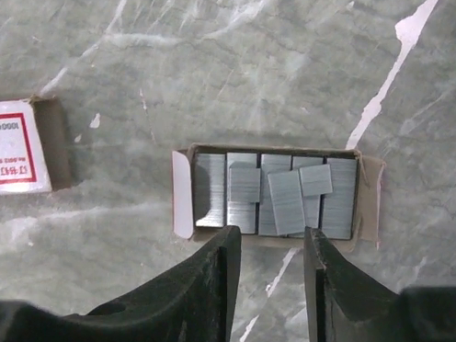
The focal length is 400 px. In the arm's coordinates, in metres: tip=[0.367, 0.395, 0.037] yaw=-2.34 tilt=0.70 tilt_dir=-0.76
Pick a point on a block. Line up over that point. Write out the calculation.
Block: at (283, 181)
Spot straight below the gripper: (273, 224)
Error right in the image ≈ 0.004 m
Error up in the image ≈ 0.018 m
Image right, in the arm's axes = (cos(yaw), sin(yaw)) = (cos(-2.34), sin(-2.34)) = (-0.696, -0.718)
Image up, in the arm's axes = (-sin(yaw), cos(yaw)) = (0.718, -0.696)
Move = error right * image right + error up * image up = 0.004 * (-0.696, -0.718) + 0.018 * (0.718, -0.696) = (0.010, -0.015) m
Goal = tip + move = (0.367, 0.395) + (0.010, -0.015) = (0.377, 0.380) m
Length of the move = sqrt(0.010^2 + (-0.015)^2) = 0.018 m
Lined up before moving (within 0.02 m)? 0.018 < 0.02, so yes
